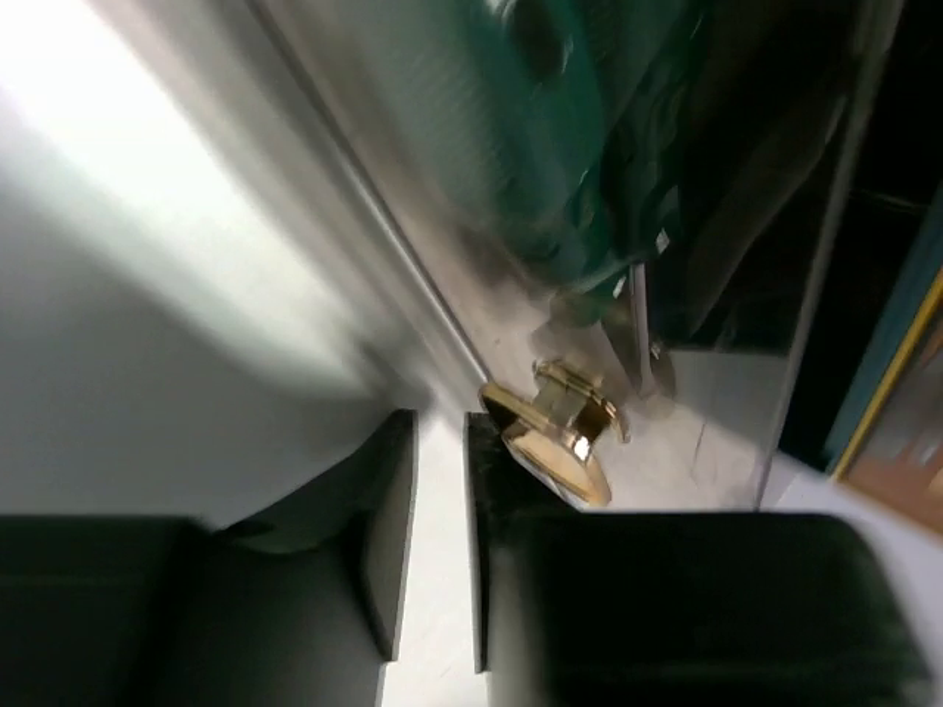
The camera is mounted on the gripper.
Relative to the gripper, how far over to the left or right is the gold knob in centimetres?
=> 2.5 cm to the right
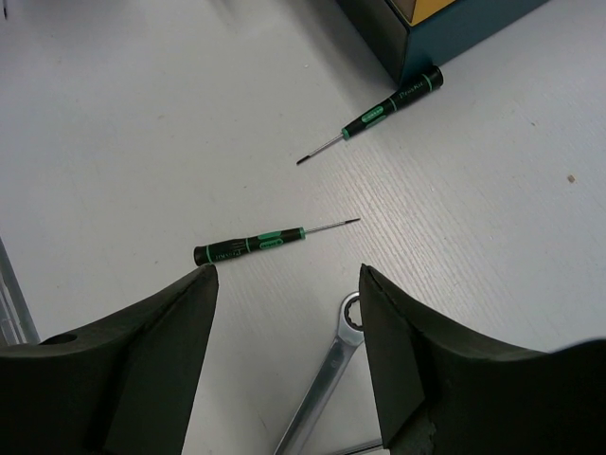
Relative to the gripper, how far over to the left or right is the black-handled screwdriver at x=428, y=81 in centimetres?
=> 11.5 cm to the right
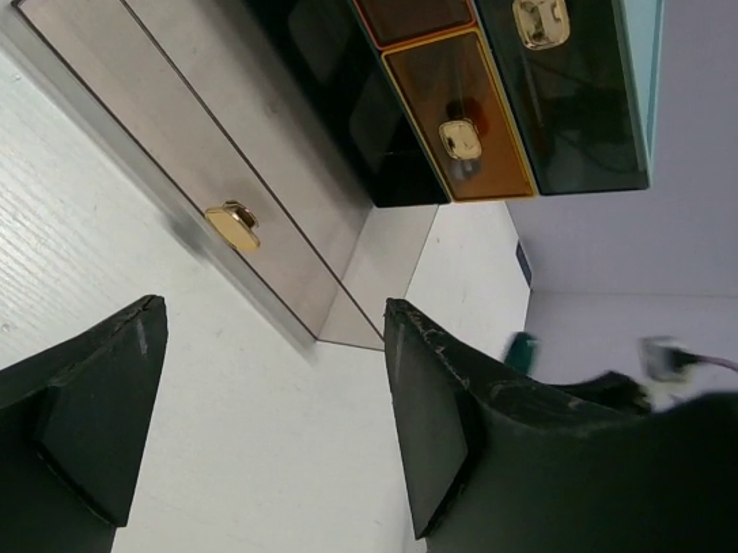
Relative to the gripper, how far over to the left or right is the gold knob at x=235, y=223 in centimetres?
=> 3.0 cm to the left
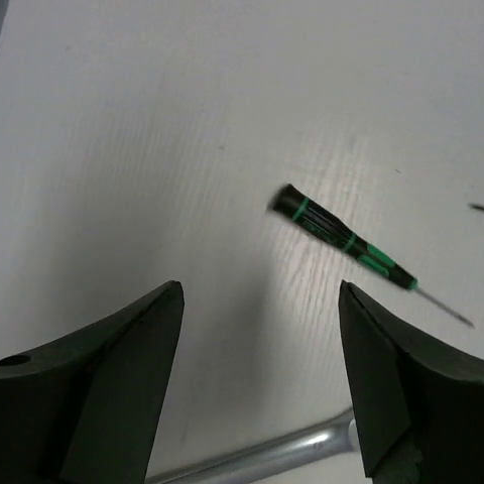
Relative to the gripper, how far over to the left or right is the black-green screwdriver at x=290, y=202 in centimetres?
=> 1.4 cm to the right
